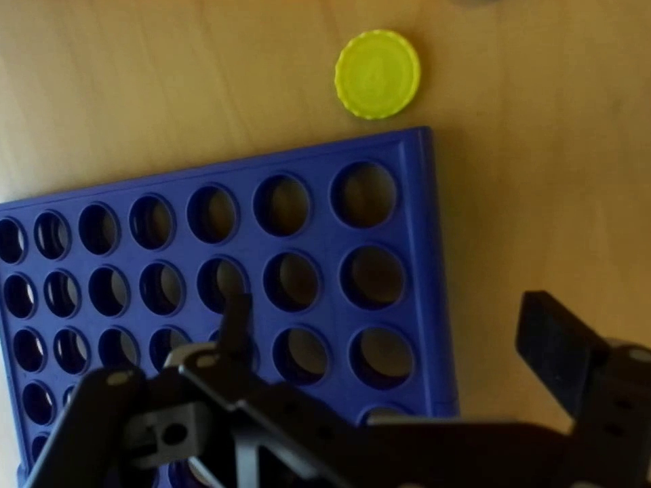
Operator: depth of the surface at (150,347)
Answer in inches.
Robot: 9 in
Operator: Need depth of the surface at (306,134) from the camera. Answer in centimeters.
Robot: 21 cm
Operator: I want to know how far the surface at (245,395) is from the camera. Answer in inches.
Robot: 4 in
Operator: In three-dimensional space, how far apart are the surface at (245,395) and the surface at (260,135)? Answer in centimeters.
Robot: 14 cm
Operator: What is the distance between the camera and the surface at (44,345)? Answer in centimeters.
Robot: 26 cm
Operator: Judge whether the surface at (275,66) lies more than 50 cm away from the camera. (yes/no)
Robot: no
